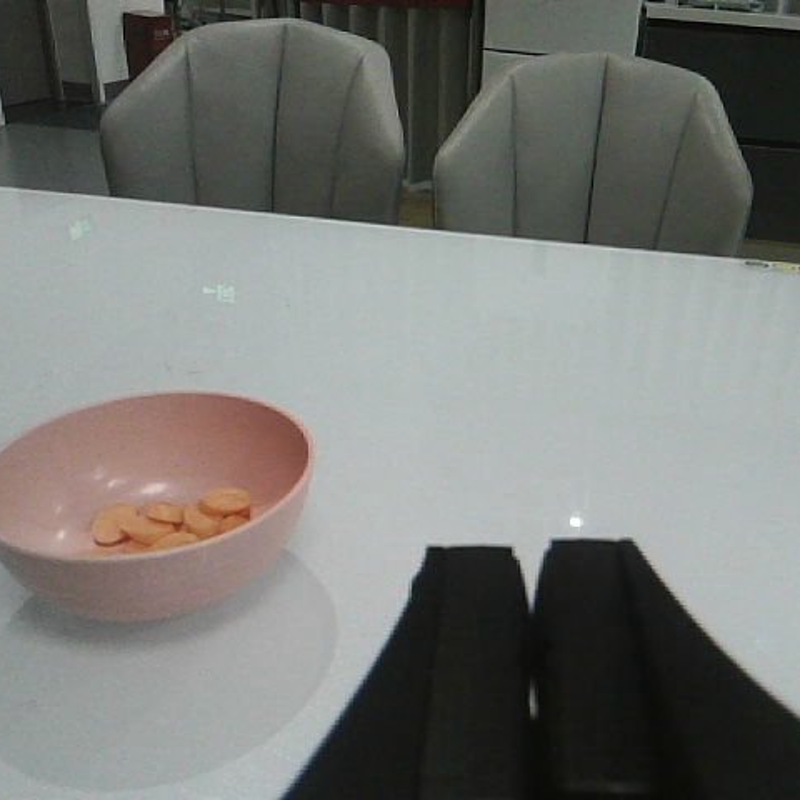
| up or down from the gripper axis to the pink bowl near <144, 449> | down |
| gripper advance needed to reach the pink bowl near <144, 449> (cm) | 27.1 |
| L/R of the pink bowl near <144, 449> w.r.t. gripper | left |
